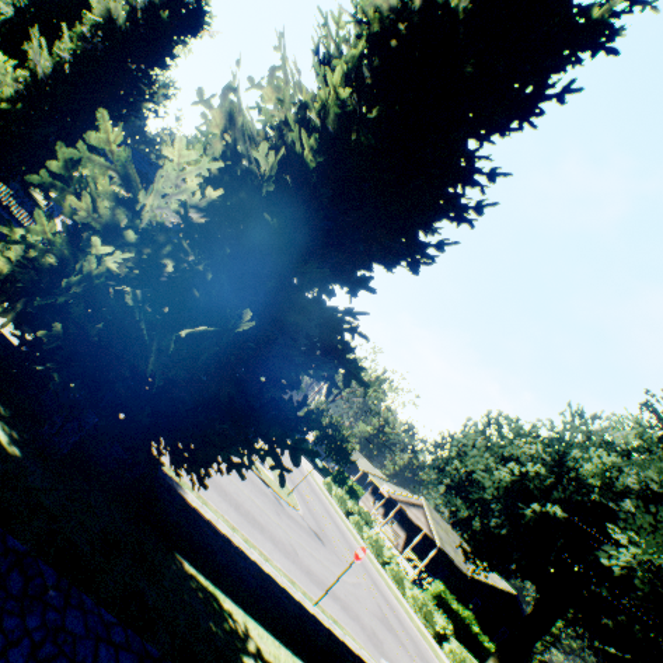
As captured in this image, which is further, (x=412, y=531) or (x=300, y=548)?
(x=412, y=531)

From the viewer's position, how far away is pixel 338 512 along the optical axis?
1613 inches

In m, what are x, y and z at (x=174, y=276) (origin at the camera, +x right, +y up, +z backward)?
(-2.64, 0.93, -7.21)

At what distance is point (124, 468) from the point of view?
7.10 metres

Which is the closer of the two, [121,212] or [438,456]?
[121,212]

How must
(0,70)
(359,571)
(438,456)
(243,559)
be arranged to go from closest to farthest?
1. (243,559)
2. (0,70)
3. (359,571)
4. (438,456)

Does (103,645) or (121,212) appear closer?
(103,645)

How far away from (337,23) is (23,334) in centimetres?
881

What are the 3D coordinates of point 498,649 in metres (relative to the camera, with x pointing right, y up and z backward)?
(10.57, -20.49, -32.27)

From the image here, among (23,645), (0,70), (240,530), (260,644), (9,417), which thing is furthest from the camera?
(0,70)

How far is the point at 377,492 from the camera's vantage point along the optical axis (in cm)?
6369

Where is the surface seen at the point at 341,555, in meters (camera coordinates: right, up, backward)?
(0.36, -12.13, -25.81)

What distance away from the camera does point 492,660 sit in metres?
32.0

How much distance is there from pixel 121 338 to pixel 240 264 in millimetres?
2926

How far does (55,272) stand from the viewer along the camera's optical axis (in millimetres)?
6523

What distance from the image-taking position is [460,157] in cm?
774

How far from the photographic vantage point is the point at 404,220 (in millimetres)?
7312

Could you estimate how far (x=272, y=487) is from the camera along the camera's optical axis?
2379 cm

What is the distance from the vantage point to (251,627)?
32.6 feet

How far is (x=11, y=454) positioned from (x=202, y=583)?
472 cm

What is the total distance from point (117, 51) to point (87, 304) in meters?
19.7

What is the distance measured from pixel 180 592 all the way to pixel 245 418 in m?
3.49

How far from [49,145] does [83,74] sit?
395cm
